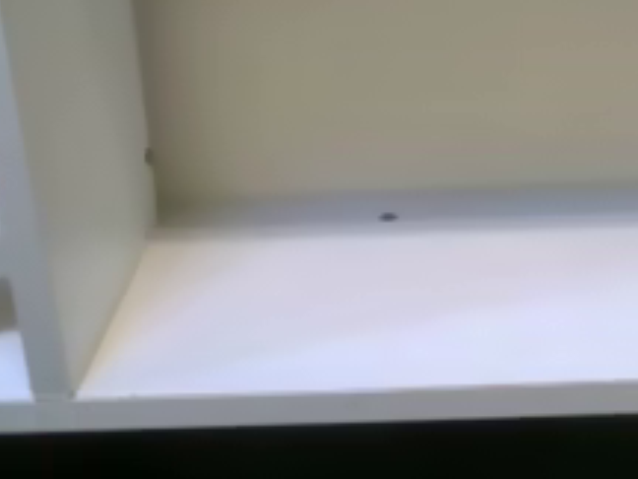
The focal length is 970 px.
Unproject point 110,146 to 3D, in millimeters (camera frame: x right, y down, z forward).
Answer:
(-79, -34, 378)

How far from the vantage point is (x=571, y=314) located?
0.348m

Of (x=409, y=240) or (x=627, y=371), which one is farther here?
(x=409, y=240)

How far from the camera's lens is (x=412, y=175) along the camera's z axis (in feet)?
1.565

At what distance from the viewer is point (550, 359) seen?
317 mm

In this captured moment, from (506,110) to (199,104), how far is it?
144 mm

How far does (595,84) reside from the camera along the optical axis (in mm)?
462

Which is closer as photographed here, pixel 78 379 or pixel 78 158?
pixel 78 379

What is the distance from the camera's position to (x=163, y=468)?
16.66 inches

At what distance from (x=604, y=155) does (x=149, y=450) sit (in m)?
0.258

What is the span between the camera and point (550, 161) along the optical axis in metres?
0.476

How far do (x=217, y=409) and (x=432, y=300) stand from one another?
10.0cm

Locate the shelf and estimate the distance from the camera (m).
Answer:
[51, 178], 0.304 m

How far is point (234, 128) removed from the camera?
466mm

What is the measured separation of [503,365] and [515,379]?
1.0 centimetres

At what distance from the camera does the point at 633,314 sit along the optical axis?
0.346 meters

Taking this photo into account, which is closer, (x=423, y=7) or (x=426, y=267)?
(x=426, y=267)

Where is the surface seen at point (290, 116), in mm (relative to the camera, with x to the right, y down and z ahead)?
(-13, -56, 465)
